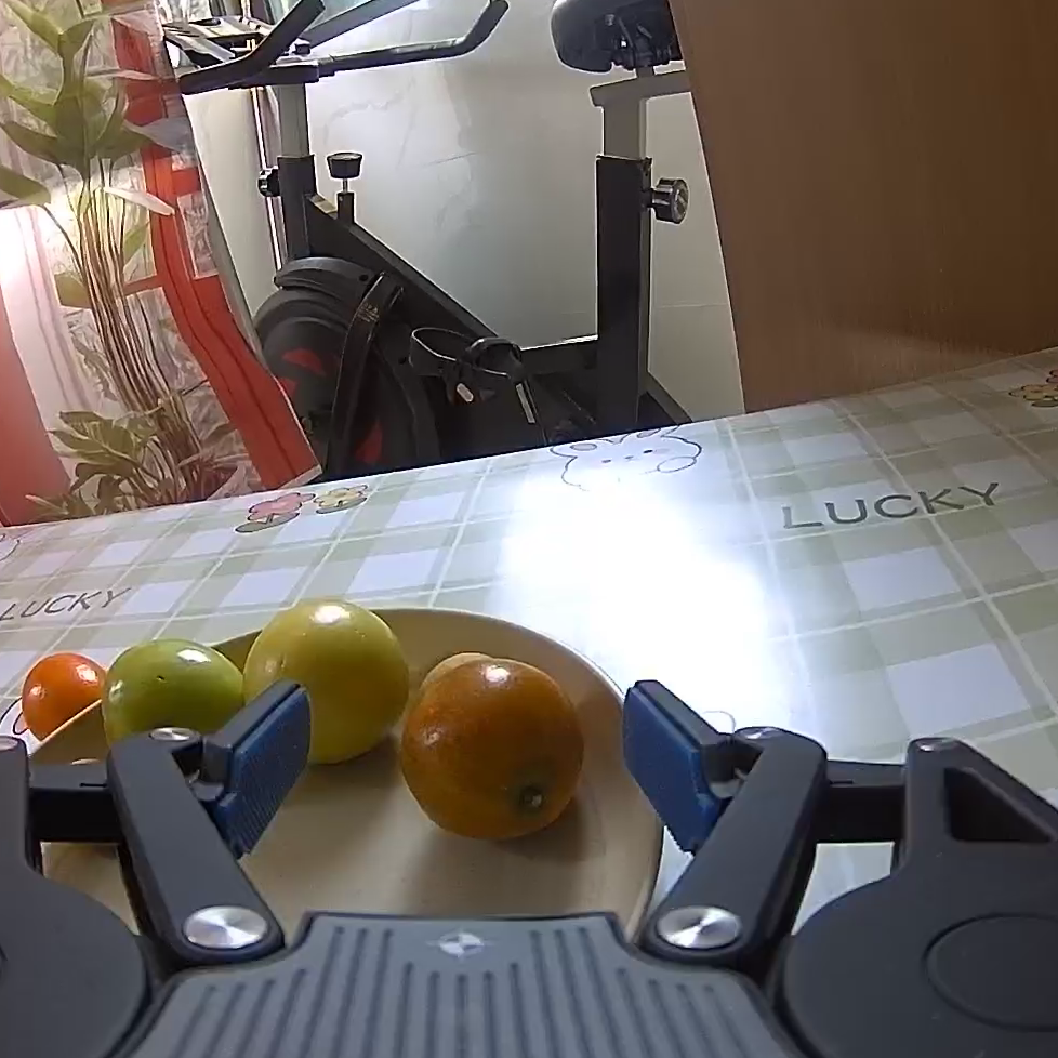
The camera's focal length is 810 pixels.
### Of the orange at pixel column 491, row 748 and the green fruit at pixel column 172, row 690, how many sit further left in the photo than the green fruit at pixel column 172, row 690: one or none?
none

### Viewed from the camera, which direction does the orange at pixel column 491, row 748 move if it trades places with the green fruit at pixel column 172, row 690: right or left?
left

